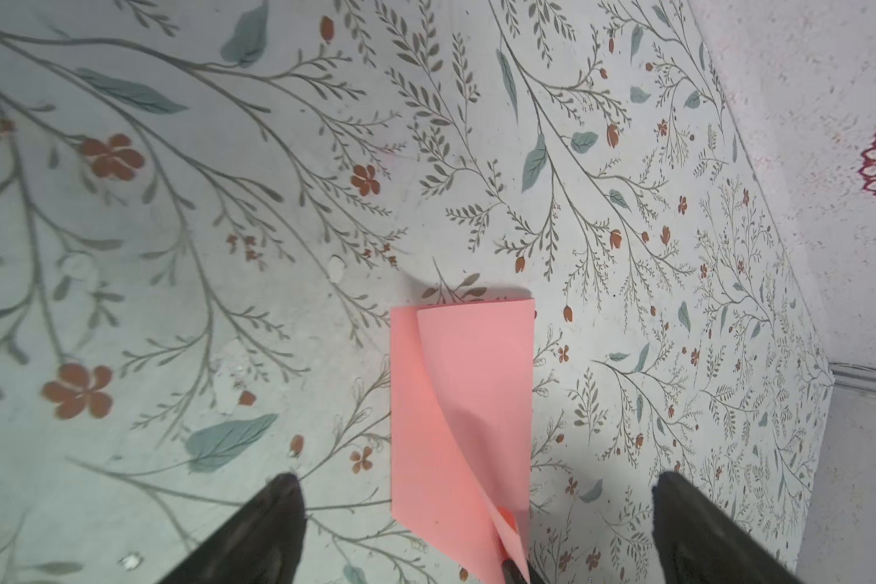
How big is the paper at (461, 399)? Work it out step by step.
Actual size ≈ 14.2 cm
Edges: (460, 563), (462, 305)
Size in pixels = √((462 - 460)² + (563 - 305)²) = 258 px
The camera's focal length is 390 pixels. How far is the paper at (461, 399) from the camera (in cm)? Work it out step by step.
Depth = focal length · actual size / size in pixels = 390 · 14.2 / 258 = 21.5 cm
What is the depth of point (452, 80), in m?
0.218
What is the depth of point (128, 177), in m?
0.140
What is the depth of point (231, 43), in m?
0.156
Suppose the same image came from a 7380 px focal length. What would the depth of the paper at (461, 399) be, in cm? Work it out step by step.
Depth = focal length · actual size / size in pixels = 7380 · 14.2 / 258 = 406.2 cm
